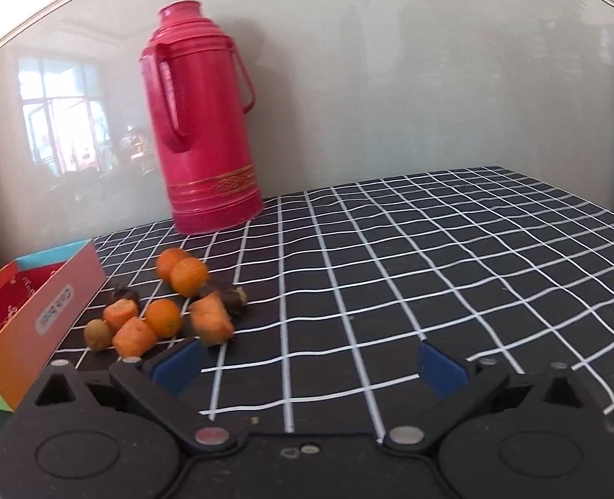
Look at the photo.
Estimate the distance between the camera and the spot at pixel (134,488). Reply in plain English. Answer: The camera sees the spot at pixel (134,488) at a depth of 0.037 m.
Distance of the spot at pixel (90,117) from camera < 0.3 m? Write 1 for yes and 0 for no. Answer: 0
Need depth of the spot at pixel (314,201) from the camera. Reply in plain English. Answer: The distance between the lens and the spot at pixel (314,201) is 0.516 m.
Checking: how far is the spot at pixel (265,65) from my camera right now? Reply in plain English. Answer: From where the picture was taken, the spot at pixel (265,65) is about 0.510 m away.
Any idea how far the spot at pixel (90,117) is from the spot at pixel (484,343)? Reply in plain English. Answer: The Euclidean distance from the spot at pixel (90,117) to the spot at pixel (484,343) measures 0.695 m.
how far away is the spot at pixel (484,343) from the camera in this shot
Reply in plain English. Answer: Looking through the camera, the spot at pixel (484,343) is about 0.189 m away.
